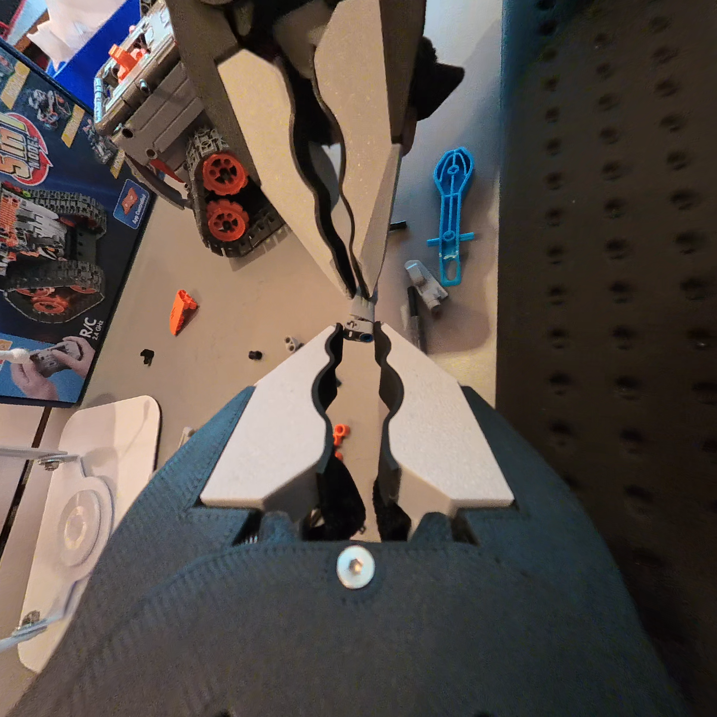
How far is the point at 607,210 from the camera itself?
144mm

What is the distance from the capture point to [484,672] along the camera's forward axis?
39mm

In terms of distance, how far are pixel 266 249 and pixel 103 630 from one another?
273 millimetres

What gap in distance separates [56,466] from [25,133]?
0.323m

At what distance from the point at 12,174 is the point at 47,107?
7.9 centimetres

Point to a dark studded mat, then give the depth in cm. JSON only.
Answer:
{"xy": [605, 271], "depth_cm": 13.8}

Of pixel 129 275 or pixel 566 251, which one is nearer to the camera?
pixel 566 251

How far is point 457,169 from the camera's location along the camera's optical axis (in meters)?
0.198

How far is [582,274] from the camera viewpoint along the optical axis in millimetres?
142

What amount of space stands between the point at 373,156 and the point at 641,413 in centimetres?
14.7

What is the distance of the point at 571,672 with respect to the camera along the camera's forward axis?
0.039 meters

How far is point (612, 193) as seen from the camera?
0.476ft

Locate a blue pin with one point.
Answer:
(368,337)

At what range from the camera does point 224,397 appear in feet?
0.823

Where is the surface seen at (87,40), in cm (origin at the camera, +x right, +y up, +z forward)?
(-29.8, 34.9, 33.1)

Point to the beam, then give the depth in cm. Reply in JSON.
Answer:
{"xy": [362, 306], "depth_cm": 15.0}

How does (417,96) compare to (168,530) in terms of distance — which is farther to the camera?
(417,96)

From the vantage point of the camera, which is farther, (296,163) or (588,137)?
(588,137)

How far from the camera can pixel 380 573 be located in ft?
0.160

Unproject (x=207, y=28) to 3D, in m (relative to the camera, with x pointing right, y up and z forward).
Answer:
(-0.055, 0.119, 0.109)
